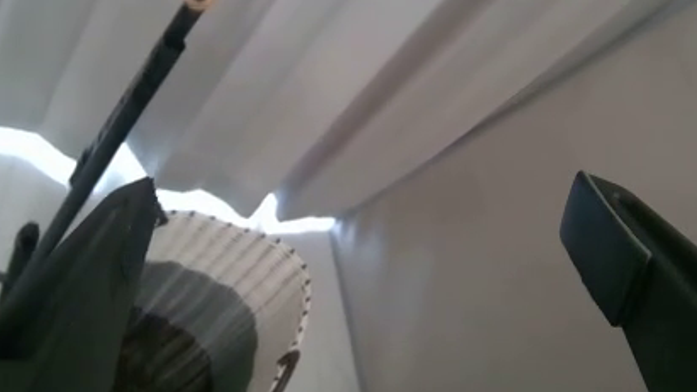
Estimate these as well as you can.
Looking through the camera, the spot at pixel (73, 95) is about 1.1 meters away.
The camera depth at the spot at pixel (29, 140) is 1.2 meters.
The spot at pixel (284, 123) lies at roughly 1.3 meters from the camera.
The distance between the lens and the spot at pixel (599, 48) is 1.3 meters.
The distance from the spot at pixel (233, 114) to the spot at pixel (29, 140) is 0.5 meters.
Relative to the camera, the spot at pixel (645, 123) sits at a depth of 1.2 meters.
The camera sees the spot at pixel (507, 357) at a depth of 1.3 meters.
In this image, the depth of the spot at pixel (233, 114) is roughly 1.3 meters.
